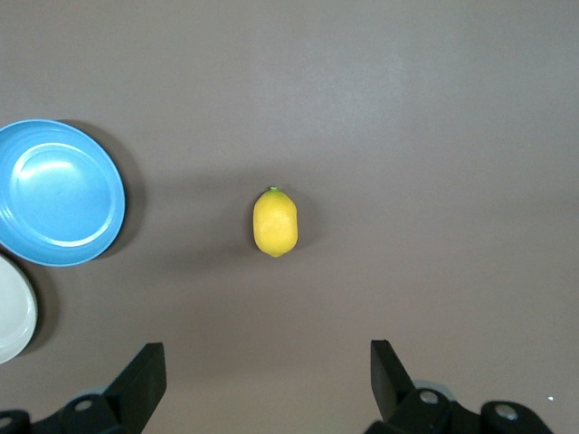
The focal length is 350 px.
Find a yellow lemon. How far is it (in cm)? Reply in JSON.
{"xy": [274, 223], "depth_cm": 43.9}
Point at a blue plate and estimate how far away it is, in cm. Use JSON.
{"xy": [60, 192], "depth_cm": 47.7}
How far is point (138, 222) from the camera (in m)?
0.50
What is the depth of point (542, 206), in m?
0.50
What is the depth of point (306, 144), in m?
0.47
